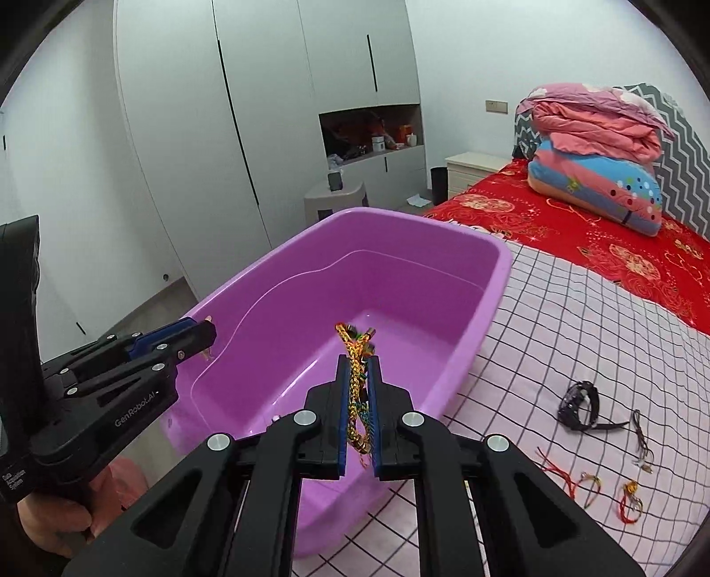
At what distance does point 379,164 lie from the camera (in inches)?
71.31

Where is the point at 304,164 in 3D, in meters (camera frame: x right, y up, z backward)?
(-0.303, 0.805, -1.424)

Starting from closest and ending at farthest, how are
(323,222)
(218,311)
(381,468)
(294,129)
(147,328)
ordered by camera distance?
(381,468), (218,311), (323,222), (294,129), (147,328)

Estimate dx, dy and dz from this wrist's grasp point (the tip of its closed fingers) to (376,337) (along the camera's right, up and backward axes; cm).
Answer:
(3.0, -2.1, -31.0)

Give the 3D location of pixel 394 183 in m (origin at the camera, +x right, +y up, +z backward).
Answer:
(0.295, 0.938, -1.991)

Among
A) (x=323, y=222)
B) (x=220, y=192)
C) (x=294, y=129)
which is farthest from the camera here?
(x=294, y=129)

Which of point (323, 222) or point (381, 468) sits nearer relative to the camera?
point (381, 468)

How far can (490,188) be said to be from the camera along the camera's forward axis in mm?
962

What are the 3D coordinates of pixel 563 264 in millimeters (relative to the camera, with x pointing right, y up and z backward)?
(499, 91, -515)

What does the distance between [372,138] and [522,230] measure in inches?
65.06

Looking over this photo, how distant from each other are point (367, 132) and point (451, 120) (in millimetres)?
711

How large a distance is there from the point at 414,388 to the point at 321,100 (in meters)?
1.62

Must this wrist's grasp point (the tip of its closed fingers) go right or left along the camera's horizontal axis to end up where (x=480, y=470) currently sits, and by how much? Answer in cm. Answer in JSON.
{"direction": "right", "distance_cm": 3.4}

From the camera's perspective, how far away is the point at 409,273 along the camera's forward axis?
0.39 metres

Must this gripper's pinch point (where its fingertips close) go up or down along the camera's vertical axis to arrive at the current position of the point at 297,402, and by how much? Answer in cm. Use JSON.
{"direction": "down", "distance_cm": 10.6}

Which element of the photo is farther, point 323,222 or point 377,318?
point 377,318

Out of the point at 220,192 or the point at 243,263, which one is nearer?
the point at 220,192

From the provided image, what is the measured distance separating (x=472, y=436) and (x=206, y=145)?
1454 mm

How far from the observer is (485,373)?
0.35 meters

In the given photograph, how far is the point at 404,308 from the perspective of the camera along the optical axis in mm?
425

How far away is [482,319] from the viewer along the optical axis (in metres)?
0.20

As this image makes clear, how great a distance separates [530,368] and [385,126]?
7.711 feet

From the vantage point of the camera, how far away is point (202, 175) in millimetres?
1070

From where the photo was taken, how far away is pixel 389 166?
6.177 feet

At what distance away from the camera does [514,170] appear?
1138mm

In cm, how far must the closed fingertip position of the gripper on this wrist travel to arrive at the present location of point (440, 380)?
6.4

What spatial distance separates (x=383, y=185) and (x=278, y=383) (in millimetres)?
1873
